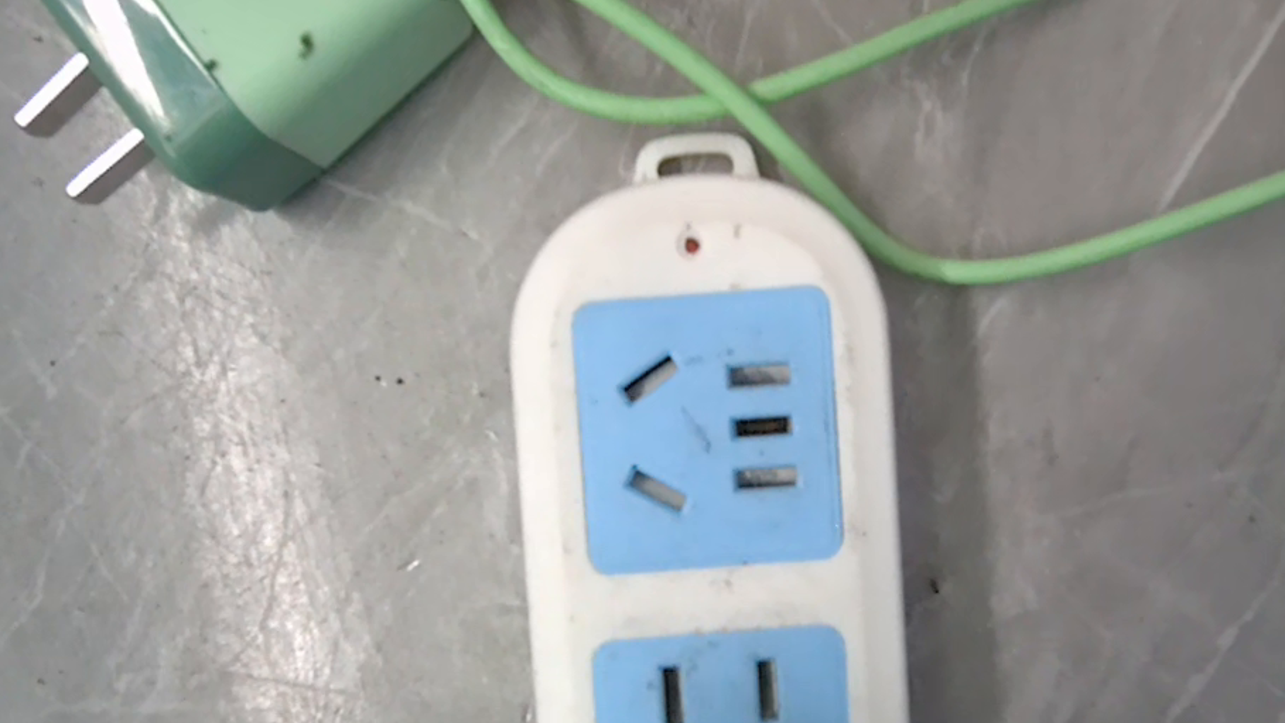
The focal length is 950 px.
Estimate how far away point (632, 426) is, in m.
0.13
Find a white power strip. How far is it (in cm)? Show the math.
Position in the image: (696, 319)
Opposite edges: (522, 513), (895, 492)
Size in pixels = √((895 - 522)² + (513 - 492)²) = 374 px
Physical size ≈ 5.0 cm
Distance = focal length · physical size / size in pixels = 950 · 5.0 / 374 = 12.7 cm
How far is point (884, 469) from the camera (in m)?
0.13
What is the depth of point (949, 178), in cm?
15.2
